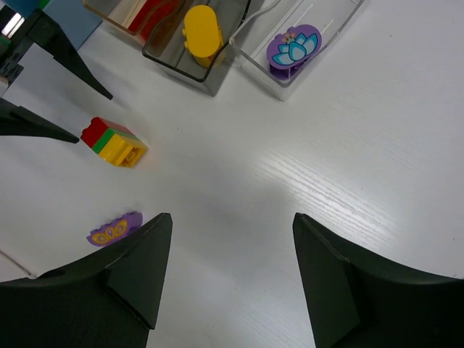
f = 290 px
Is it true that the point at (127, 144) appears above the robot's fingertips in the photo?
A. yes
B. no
A. yes
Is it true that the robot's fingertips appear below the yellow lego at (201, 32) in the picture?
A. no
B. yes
B. yes
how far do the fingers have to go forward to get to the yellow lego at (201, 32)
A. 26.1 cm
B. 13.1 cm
A. 26.1 cm
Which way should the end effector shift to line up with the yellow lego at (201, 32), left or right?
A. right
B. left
B. left
